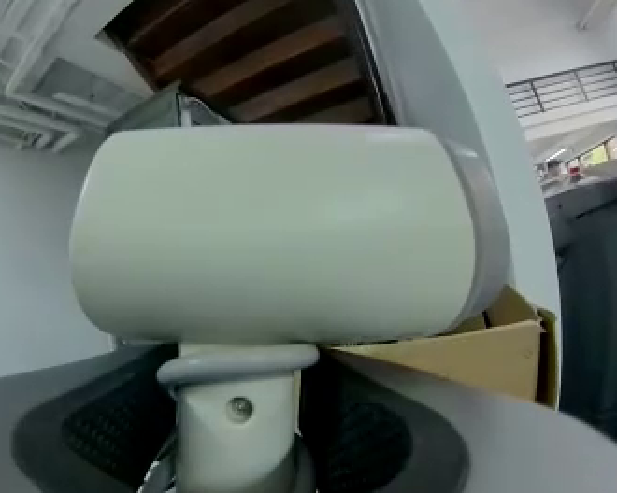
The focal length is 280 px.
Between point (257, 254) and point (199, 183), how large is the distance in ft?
0.069

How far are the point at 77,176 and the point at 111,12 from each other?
65.25 inches

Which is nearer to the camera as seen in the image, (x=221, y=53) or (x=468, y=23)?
(x=468, y=23)

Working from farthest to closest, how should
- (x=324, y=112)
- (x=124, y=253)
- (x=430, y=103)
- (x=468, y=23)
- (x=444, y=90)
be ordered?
1. (x=324, y=112)
2. (x=430, y=103)
3. (x=444, y=90)
4. (x=468, y=23)
5. (x=124, y=253)

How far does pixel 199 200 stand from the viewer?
5.9 cm

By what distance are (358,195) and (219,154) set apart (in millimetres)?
35

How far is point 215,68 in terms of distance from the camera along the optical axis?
59.38 inches

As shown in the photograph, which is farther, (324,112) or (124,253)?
(324,112)

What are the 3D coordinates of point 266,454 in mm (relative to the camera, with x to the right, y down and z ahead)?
(-9, 60, 72)

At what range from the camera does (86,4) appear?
0.815 metres

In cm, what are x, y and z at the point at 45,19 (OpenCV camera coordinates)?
(-148.6, -134.7, 88.7)

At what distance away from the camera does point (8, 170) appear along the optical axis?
138.0cm

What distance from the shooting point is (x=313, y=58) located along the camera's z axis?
1457 millimetres

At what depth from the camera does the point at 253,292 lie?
6.3 centimetres

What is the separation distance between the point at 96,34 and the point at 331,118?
1560 mm

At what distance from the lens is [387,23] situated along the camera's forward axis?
1037 mm

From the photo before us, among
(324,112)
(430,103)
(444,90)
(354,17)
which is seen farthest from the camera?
(324,112)

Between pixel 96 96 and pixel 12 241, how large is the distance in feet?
4.375

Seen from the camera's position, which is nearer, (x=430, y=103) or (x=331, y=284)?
(x=331, y=284)

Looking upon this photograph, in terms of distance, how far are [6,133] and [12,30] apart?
0.860 meters

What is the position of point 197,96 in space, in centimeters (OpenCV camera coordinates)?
(-41.7, -59.0, 94.8)

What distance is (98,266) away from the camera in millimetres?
56

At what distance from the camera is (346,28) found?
4.209 ft
